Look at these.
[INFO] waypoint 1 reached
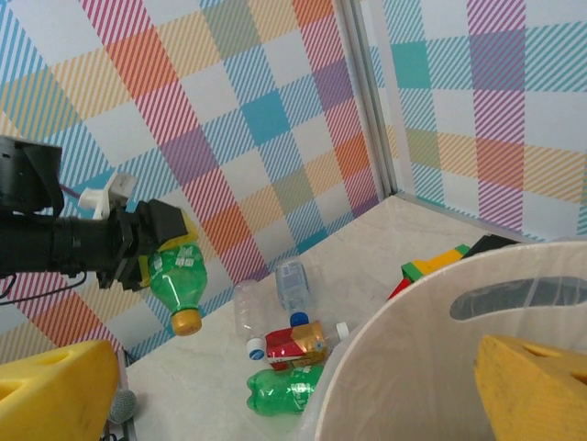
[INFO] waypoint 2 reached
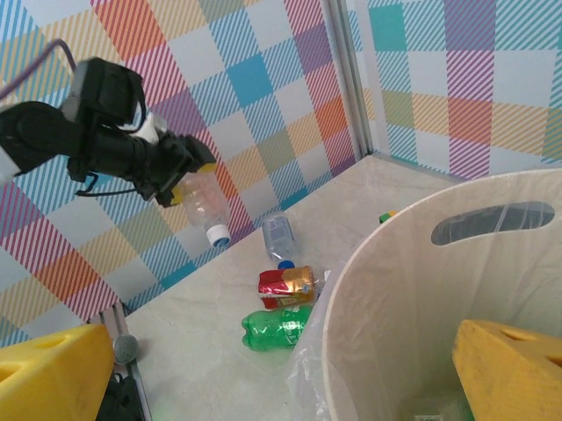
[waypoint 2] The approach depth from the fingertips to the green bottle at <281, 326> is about 31.4 cm.
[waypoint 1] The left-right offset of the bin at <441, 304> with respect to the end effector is 10.2 cm to the right.
